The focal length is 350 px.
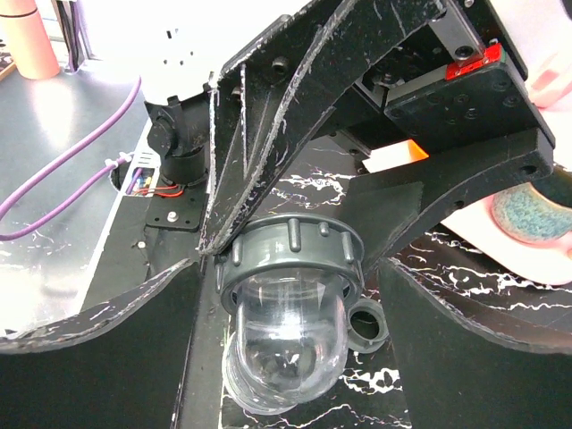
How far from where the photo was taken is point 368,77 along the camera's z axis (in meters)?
0.157

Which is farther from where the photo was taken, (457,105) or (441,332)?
(457,105)

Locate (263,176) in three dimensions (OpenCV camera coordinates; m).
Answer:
(-0.010, -0.015, 0.128)

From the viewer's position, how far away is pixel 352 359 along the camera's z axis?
1.298 ft

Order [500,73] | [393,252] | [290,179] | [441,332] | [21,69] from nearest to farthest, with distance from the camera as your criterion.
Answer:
[441,332], [500,73], [393,252], [290,179], [21,69]

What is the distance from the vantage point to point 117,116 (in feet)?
1.383

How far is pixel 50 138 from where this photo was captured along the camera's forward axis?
53.0 cm

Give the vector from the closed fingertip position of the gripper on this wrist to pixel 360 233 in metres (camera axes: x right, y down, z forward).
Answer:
(0.039, -0.011, 0.033)

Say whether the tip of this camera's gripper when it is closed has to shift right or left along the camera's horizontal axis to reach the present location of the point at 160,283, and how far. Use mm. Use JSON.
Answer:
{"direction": "left", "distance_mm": 39}

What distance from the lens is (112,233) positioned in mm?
443

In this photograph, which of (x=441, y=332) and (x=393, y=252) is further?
(x=393, y=252)

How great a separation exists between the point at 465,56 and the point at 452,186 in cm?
5.3

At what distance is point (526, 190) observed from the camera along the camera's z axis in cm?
46.6

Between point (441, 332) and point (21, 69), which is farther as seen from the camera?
point (21, 69)

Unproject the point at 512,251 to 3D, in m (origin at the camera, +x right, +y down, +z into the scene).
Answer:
(0.322, 0.048, 0.501)

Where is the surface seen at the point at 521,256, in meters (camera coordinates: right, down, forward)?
(0.334, 0.054, 0.499)

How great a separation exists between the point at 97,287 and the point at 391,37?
16.03 inches

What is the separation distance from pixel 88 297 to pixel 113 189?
168 millimetres

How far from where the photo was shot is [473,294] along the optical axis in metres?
0.477

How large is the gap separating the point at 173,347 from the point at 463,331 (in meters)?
0.090

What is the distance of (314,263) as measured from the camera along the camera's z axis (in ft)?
0.424

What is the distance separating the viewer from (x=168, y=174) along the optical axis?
486mm

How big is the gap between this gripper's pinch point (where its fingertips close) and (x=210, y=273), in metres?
0.309

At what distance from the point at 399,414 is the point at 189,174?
38.9 cm

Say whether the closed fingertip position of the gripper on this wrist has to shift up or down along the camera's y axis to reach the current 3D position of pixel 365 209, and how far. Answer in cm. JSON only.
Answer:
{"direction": "up", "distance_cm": 2.4}

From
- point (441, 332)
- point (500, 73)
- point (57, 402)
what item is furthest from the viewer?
point (500, 73)

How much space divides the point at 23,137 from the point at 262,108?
55.0 cm
